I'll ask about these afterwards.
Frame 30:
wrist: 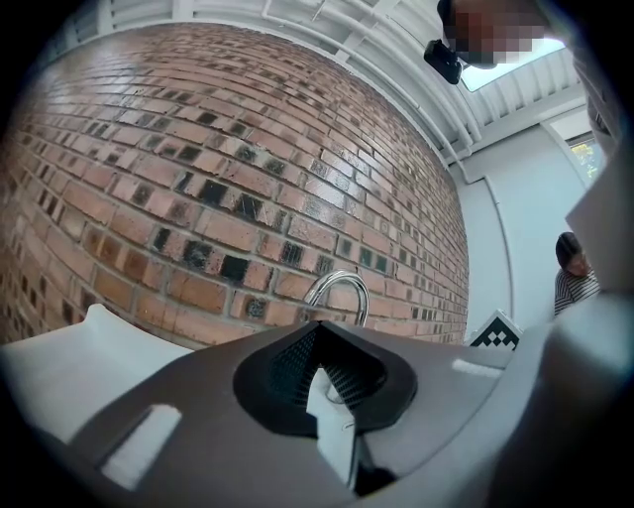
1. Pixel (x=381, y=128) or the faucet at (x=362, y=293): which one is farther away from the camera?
pixel (x=381, y=128)
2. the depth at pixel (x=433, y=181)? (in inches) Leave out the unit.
31.5
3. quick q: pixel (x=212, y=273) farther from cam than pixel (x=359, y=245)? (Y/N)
N
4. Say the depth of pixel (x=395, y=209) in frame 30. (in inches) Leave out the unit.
19.6
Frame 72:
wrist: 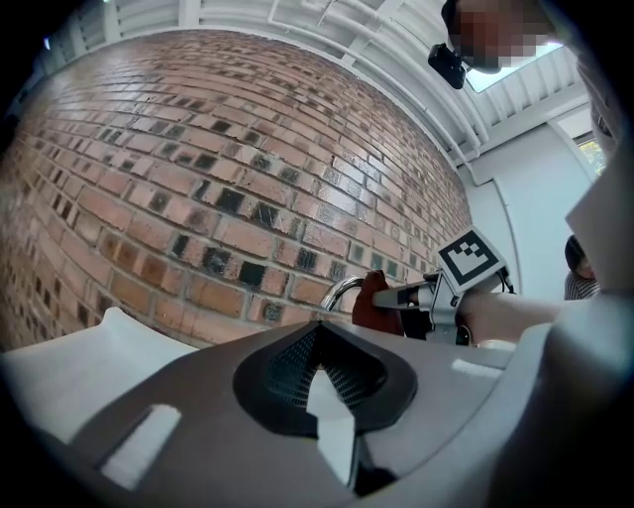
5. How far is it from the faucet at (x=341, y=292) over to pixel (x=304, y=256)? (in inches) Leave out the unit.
4.7
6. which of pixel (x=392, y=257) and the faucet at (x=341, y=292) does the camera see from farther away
pixel (x=392, y=257)
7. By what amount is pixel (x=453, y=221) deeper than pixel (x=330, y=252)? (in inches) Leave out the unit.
15.7
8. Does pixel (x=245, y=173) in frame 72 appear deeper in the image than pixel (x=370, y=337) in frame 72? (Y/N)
Y
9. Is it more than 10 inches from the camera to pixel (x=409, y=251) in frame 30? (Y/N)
Y
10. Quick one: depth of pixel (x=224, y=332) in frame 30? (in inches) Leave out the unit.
8.8
